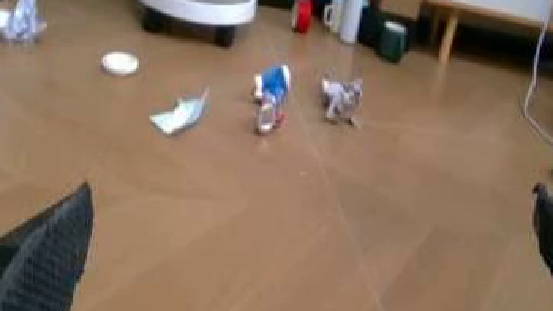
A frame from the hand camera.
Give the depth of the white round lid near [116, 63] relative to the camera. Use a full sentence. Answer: As far as I can tell, the white round lid near [116, 63] is 130.1 cm from the camera.
